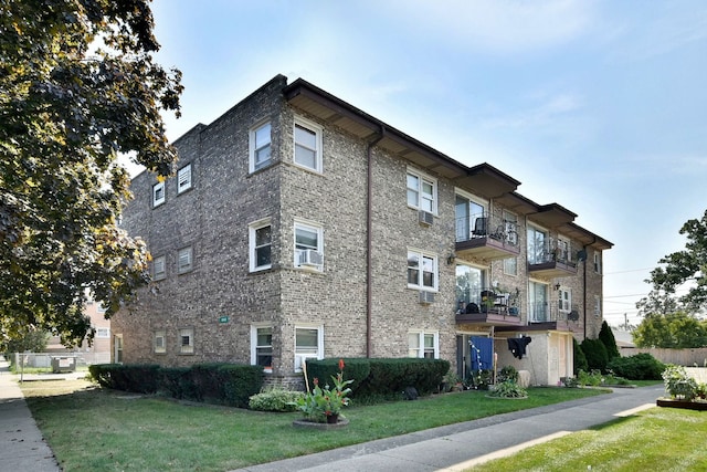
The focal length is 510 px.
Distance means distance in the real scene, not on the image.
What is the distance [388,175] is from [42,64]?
35.0 ft

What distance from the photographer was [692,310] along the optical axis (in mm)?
47188

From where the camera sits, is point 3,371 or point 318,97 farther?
point 3,371

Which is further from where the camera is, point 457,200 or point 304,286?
point 457,200

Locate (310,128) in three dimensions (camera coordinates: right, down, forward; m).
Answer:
(-1.23, -3.11, 14.89)

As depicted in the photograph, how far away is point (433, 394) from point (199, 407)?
7.18 meters

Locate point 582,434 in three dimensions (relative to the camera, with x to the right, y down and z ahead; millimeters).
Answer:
(4242, 3680, 9500)

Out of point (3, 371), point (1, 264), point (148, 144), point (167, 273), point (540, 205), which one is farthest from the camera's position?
point (3, 371)

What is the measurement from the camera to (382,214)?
16547mm

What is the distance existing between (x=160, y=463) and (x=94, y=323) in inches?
1840

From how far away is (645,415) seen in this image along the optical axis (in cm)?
1202

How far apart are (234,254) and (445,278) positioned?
25.6 feet

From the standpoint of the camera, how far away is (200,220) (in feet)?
57.1

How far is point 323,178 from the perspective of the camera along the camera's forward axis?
1494cm

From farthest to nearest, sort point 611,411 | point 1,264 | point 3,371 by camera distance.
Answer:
point 3,371, point 611,411, point 1,264

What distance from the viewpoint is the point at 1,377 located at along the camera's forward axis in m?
28.0

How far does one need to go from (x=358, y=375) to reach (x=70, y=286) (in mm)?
7370

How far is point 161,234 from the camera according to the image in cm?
1981

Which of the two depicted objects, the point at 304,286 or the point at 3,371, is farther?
the point at 3,371

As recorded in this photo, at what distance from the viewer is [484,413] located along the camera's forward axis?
39.1 feet

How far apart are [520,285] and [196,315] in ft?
47.6

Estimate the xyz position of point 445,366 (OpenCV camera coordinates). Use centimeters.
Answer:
(294, 415, 1636)

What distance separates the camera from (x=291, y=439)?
8727 mm
